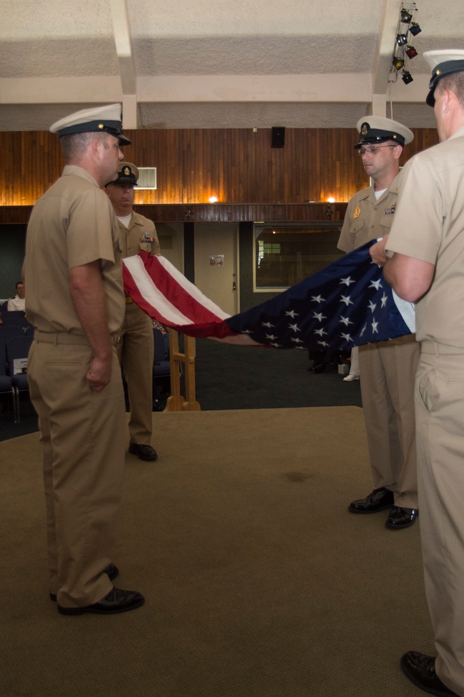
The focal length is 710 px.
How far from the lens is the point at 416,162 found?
1.85 m

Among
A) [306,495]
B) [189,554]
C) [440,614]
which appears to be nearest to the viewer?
[440,614]

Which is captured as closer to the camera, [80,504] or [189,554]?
[80,504]

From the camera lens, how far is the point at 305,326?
345 centimetres

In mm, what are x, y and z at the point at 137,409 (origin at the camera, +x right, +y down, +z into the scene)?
(-640, 415, 4910)

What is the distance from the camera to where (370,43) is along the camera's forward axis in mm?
13657

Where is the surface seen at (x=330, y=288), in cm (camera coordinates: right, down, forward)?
(47, -29, 336)

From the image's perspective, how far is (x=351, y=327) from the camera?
3.40 meters

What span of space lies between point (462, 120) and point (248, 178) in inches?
539

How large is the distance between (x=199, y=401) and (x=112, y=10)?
8532mm

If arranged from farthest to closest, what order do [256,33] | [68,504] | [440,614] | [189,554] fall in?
[256,33] → [189,554] → [68,504] → [440,614]

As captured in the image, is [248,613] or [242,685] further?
[248,613]

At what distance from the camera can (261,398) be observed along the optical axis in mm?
7654

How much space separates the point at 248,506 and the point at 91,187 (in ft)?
6.75

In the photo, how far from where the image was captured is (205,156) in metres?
15.2

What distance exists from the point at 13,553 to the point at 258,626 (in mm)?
1334

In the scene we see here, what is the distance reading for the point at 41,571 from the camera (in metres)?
3.15

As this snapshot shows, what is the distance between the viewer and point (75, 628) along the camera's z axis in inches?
104

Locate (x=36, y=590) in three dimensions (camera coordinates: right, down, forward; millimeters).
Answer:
(-789, 981, 2956)

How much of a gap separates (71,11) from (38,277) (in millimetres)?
12393

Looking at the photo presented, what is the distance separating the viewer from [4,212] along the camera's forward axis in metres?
15.2

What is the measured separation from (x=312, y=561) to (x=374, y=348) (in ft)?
3.72
